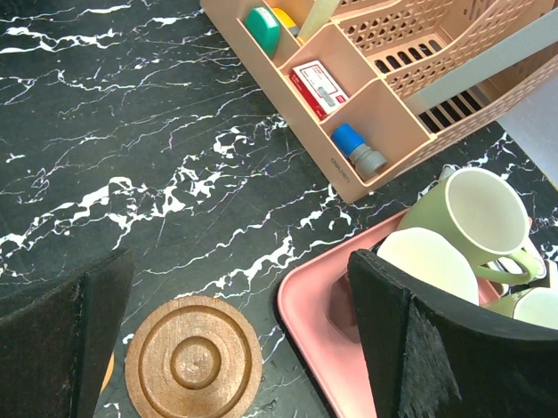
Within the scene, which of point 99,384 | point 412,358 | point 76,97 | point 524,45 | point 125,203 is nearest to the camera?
point 412,358

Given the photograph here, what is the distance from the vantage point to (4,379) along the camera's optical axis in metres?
0.069

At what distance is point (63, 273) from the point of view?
1.030ft

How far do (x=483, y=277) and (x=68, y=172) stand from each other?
1.353ft

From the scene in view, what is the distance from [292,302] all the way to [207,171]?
0.512ft

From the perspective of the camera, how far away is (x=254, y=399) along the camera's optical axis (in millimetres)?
316

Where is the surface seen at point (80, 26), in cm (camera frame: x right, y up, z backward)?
(-22.7, 20.8, -42.6)

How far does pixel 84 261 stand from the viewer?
0.322 m

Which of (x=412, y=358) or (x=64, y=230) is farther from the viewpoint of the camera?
(x=64, y=230)

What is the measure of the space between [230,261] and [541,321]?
0.832 ft

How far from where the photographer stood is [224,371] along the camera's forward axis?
311mm

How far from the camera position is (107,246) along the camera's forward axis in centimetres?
33.3

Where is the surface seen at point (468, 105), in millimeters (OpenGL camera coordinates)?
(259, 142, -541)

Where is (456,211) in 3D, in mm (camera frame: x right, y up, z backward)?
(161, -2, -360)

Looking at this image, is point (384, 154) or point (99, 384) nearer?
point (99, 384)

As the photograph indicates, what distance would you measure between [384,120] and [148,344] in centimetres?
31.1

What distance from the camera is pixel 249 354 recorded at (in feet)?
1.049

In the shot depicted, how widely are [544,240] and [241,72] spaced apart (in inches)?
16.58

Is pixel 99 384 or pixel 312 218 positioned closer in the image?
pixel 99 384

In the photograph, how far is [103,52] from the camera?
1.374 ft

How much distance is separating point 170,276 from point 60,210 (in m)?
0.115

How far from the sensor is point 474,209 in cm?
36.0

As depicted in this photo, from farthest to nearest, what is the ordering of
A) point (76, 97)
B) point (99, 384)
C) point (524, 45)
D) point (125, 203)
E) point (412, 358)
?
point (76, 97), point (125, 203), point (524, 45), point (99, 384), point (412, 358)
